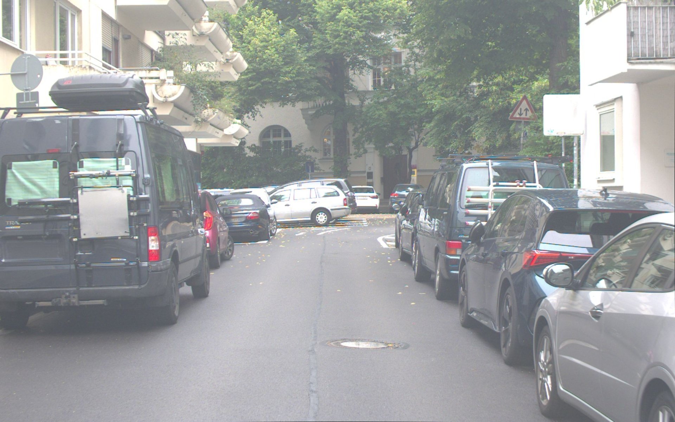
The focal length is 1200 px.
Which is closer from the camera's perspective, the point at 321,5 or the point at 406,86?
the point at 321,5

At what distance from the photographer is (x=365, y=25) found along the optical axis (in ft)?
183

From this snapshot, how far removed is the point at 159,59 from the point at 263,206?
22.3ft

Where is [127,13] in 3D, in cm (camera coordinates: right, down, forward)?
(-529, -490, 3074)

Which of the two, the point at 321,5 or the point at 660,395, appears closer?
the point at 660,395

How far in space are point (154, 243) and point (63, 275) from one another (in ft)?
3.36

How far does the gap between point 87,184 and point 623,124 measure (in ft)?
48.4

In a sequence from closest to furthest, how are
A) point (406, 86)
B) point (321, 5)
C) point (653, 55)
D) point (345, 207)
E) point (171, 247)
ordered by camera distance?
point (171, 247)
point (653, 55)
point (345, 207)
point (321, 5)
point (406, 86)

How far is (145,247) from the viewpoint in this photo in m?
12.7

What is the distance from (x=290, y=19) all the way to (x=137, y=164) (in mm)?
54164

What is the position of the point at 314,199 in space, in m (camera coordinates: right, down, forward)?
(-0.72, -0.24, 42.44)

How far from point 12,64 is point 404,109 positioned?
39.4 m

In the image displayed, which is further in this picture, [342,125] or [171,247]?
[342,125]

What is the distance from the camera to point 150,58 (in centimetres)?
3476

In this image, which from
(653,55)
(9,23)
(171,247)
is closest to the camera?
(171,247)

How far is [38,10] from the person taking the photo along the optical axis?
22.6m

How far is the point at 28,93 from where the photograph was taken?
2139cm

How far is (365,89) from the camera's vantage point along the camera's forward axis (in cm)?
6244

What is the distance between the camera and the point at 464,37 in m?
31.3

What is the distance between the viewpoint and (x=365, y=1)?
5589cm

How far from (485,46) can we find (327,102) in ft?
124

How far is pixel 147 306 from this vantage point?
13.6 meters

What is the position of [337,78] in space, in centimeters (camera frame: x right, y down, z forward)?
(14, -762, 7221)
